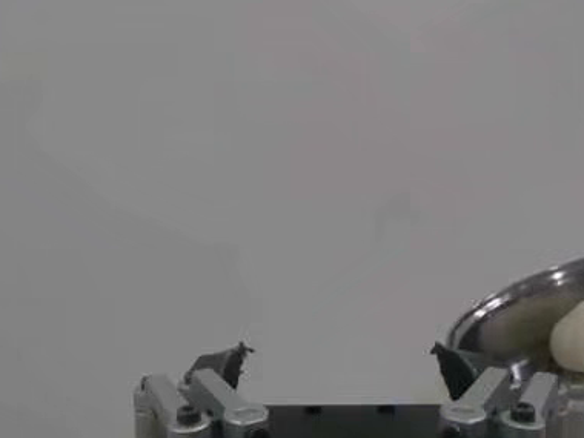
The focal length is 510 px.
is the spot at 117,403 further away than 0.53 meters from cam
yes
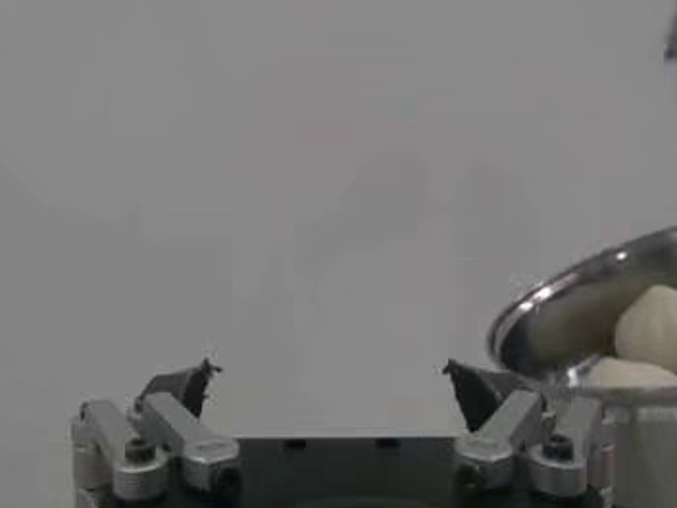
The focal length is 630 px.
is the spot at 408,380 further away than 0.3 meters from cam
yes
